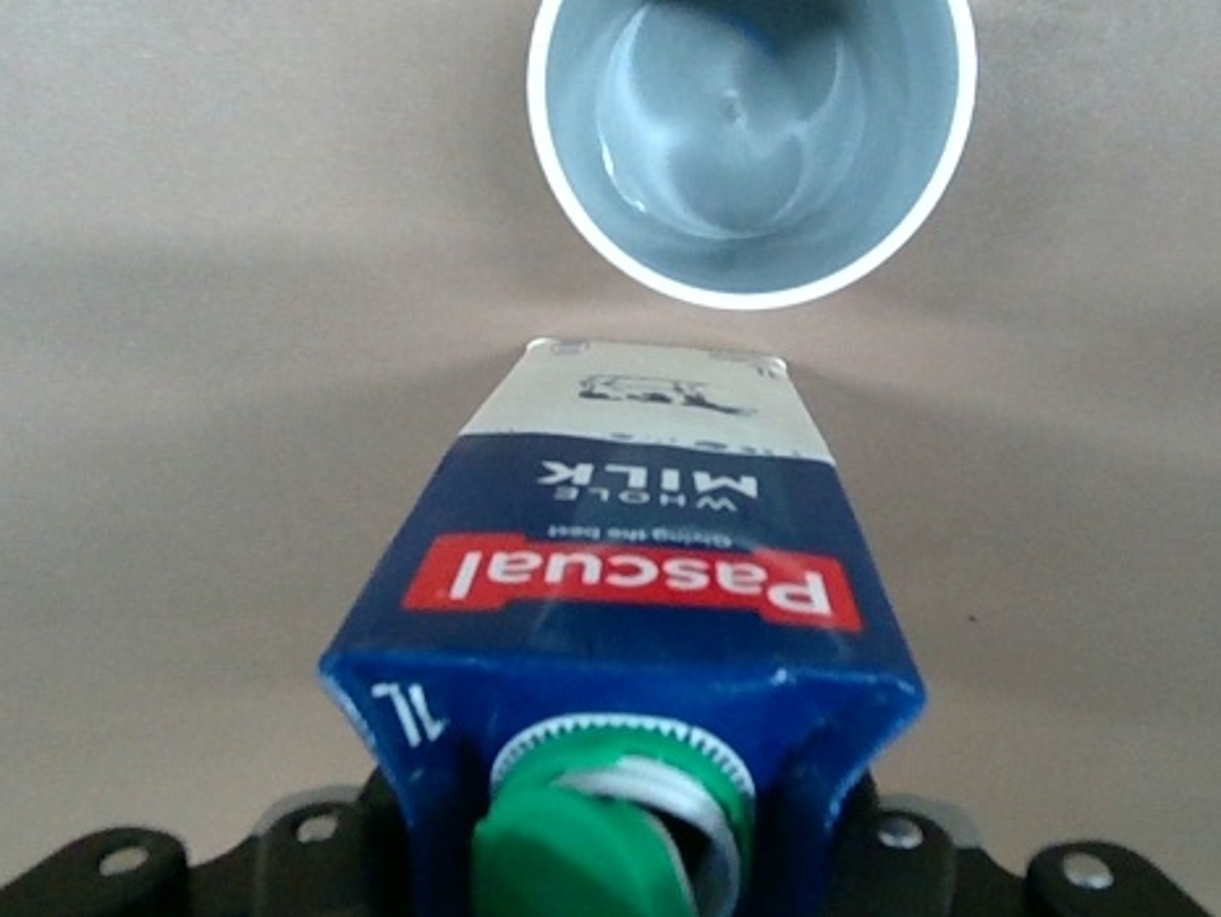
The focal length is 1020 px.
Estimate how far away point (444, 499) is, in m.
0.150
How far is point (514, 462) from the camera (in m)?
0.165
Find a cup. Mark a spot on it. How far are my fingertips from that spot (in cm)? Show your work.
Where the fingertips would meet: at (636, 777), depth ≈ 16.4 cm
Cup: at (753, 48), depth ≈ 26.8 cm
Forward = object depth - fingertip depth = 26.8 - 16.4 = 10.4 cm
Right of the fingertips ≈ 2.4 cm
Down from the fingertips ≈ -15.3 cm
Distance = √(forward² + right² + down²) = √(10.4² + 2.4² + (-15.3)²) = 18.7 cm
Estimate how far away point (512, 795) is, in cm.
10.8
